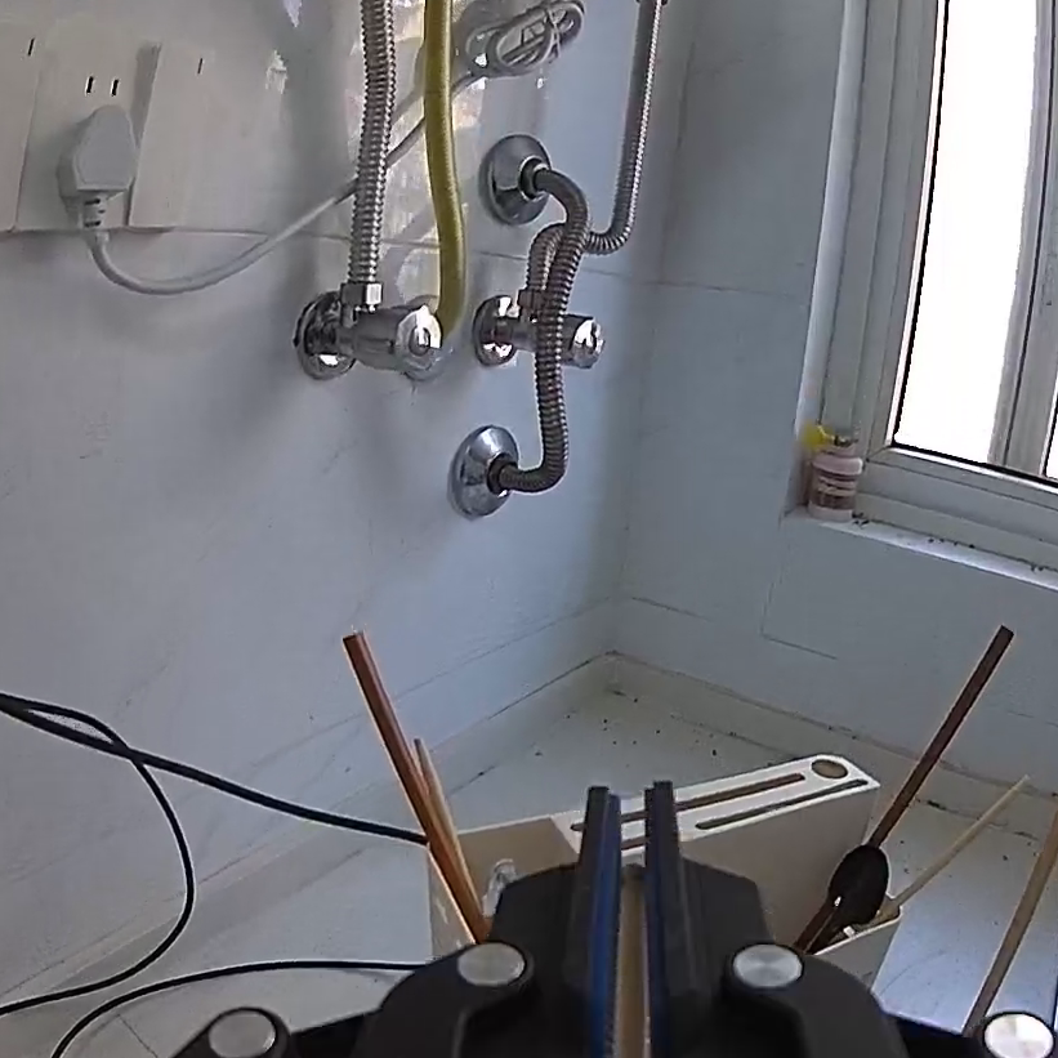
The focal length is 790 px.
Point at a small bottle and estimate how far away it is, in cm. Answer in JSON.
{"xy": [834, 465], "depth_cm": 66.9}
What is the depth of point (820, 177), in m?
0.58
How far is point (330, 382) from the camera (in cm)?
40.8
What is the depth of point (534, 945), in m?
0.08
